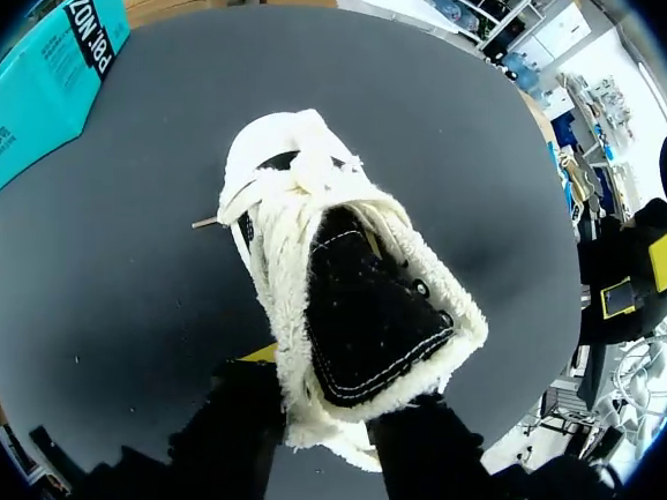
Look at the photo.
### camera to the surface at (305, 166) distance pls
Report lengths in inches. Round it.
Approx. 4 inches

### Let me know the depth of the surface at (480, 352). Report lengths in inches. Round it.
Approx. 8 inches

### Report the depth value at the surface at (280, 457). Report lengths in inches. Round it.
Approx. 5 inches

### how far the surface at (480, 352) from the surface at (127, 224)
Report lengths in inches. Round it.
Approx. 14 inches

